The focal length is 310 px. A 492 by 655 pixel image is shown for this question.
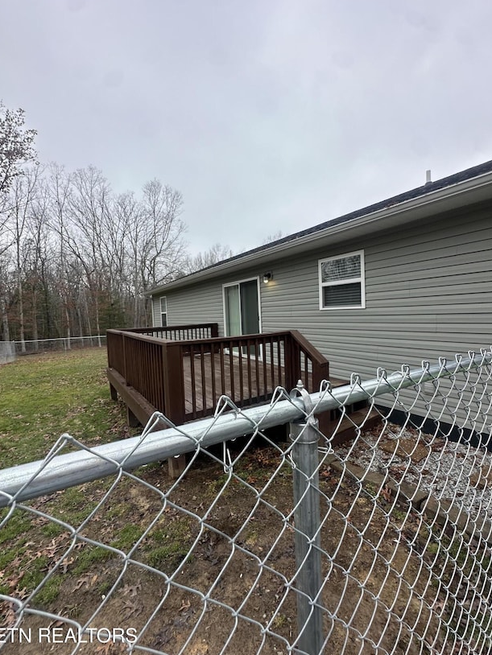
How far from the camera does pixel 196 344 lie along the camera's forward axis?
143 inches

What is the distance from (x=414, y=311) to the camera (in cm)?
477

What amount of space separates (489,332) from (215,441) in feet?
15.2

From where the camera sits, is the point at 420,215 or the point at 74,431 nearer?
the point at 420,215

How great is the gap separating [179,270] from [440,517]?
2504 centimetres

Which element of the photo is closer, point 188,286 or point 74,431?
point 74,431

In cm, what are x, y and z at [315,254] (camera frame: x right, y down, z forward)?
(141, -149, 621)

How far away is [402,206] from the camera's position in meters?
4.15

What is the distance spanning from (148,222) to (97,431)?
877 inches

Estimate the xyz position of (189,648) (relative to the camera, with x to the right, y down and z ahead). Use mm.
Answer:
(-334, 1909, 1851)

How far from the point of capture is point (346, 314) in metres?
5.79

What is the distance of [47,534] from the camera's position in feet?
9.53

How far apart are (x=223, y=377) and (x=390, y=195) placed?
20.3m

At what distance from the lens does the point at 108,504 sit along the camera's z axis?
326 cm

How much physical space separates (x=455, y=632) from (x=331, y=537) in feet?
4.08

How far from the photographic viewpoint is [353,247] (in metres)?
5.52

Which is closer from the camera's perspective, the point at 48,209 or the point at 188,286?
the point at 188,286

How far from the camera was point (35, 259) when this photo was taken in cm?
2079

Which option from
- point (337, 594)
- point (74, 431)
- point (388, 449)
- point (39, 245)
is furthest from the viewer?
point (39, 245)

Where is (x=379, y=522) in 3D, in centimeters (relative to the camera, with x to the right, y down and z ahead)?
(120, 175, 277)

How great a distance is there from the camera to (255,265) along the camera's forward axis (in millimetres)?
7786

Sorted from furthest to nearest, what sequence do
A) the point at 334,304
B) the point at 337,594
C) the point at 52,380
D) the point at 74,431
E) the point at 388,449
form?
the point at 52,380 → the point at 334,304 → the point at 74,431 → the point at 388,449 → the point at 337,594

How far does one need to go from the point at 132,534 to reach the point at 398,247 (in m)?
5.11
